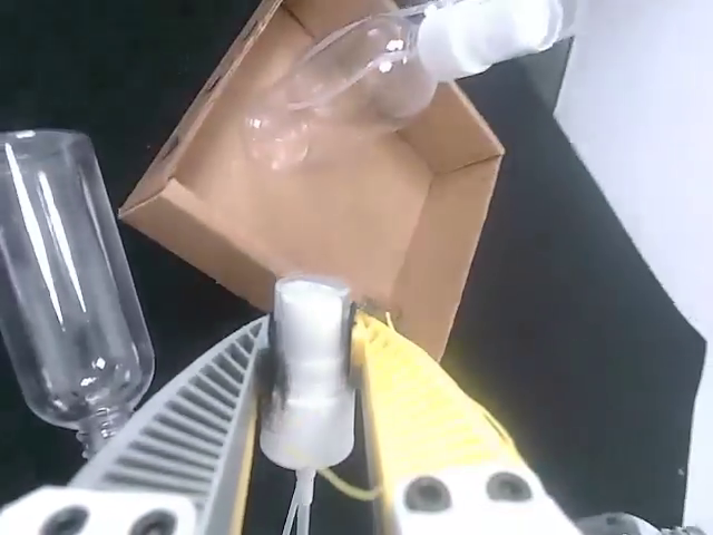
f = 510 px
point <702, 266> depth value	67.7 cm
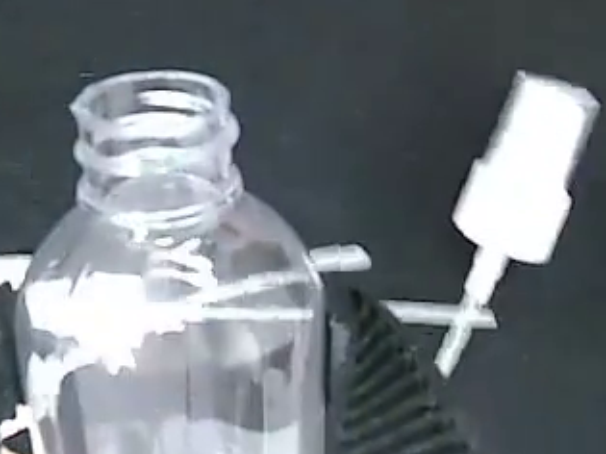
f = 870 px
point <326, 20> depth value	21.2 cm
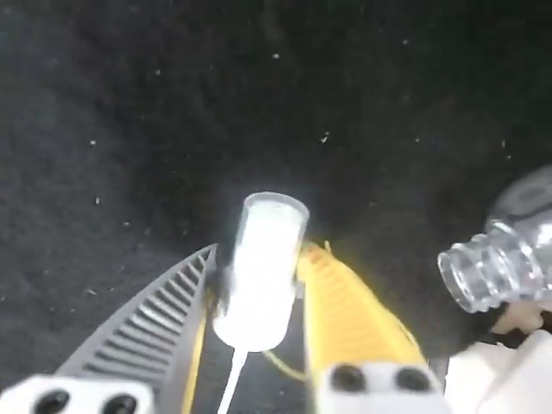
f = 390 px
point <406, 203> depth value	13.2 cm
